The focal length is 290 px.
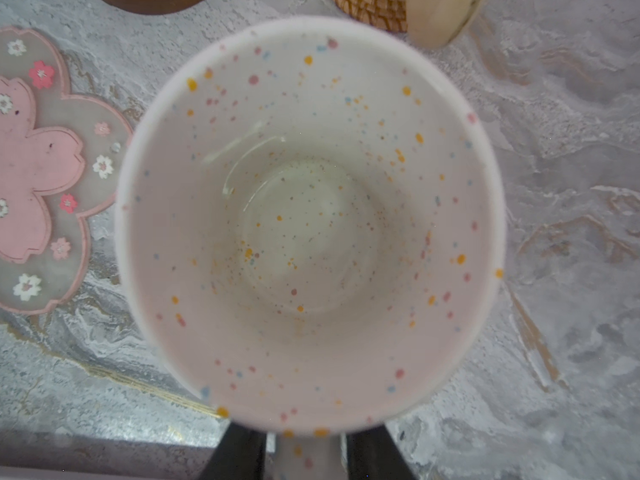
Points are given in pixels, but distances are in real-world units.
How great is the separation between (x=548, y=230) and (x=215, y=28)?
0.729 feet

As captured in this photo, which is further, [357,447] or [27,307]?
[27,307]

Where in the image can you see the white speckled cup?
[309,220]

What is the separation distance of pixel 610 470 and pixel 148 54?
338mm

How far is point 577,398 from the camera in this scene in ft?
0.550

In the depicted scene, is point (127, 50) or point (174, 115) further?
point (127, 50)

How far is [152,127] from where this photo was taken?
6.4 cm

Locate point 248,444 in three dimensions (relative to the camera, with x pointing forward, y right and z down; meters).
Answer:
(0.068, -0.017, 0.045)

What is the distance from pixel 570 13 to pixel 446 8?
0.446ft

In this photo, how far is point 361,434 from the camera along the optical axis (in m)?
0.072

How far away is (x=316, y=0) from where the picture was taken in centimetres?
16.8

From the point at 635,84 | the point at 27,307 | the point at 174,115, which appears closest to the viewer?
the point at 174,115

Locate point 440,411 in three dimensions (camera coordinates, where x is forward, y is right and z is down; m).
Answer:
(0.164, 0.065, 0.087)

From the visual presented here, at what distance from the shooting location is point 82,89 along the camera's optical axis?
159 mm

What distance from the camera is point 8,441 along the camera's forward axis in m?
0.151

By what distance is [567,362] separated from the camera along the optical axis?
168 millimetres

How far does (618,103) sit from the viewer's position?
0.175 metres

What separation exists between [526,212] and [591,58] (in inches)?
3.80
